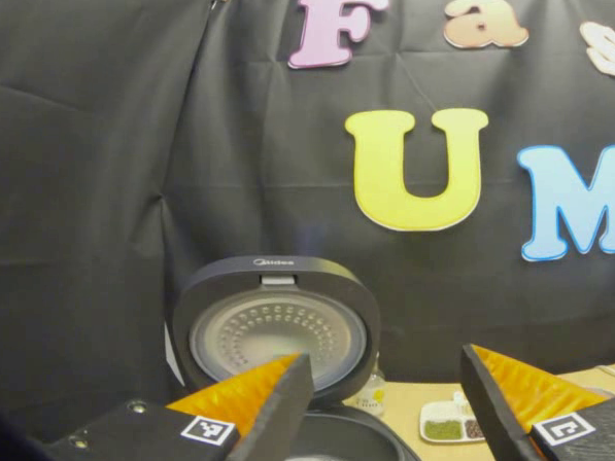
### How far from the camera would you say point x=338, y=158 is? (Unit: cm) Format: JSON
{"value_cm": 80.2}

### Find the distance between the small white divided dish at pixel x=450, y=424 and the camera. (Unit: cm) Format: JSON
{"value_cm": 50.4}

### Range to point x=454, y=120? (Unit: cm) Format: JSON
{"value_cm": 69.7}

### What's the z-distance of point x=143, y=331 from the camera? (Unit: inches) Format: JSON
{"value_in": 32.5}

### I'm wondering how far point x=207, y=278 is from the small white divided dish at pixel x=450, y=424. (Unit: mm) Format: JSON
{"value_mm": 557}

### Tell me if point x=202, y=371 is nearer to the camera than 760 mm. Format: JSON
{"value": true}

